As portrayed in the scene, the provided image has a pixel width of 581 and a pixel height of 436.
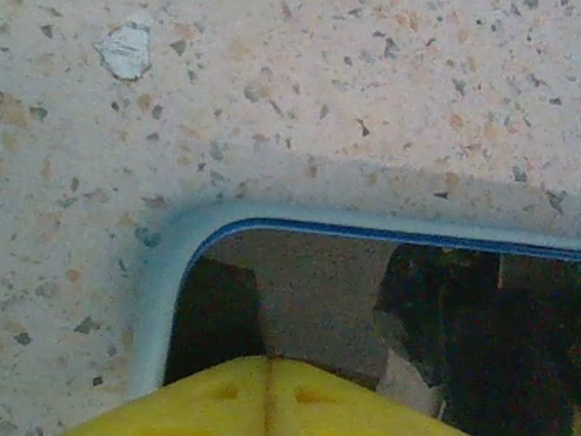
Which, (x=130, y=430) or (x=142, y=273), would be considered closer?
(x=130, y=430)

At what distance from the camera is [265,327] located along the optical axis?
10.4 centimetres

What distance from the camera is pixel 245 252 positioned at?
99 mm

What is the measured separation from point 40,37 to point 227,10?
1.14 inches

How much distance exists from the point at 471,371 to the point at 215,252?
0.058 metres

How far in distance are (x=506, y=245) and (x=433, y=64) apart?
0.036 metres

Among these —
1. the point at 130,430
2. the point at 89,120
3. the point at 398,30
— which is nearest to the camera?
the point at 130,430

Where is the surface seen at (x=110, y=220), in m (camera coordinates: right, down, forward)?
(-0.027, 0.000, 0.095)

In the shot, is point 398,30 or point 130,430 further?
point 398,30

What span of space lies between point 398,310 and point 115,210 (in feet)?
0.168

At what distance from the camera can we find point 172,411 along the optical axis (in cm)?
7.5

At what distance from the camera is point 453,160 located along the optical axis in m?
0.124

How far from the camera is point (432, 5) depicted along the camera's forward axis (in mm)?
118

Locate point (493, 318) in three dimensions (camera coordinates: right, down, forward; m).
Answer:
(0.038, 0.019, 0.126)

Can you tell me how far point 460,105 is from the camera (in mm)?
123

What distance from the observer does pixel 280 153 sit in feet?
0.350

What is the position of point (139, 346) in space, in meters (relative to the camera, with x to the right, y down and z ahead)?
(-0.023, 0.019, 0.097)

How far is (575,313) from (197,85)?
9.0 centimetres

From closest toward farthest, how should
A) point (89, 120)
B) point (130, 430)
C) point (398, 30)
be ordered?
point (130, 430) < point (89, 120) < point (398, 30)

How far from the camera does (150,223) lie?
98 mm

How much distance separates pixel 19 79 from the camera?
8.7 cm

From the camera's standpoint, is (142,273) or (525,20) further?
(525,20)

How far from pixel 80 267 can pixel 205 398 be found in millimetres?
29
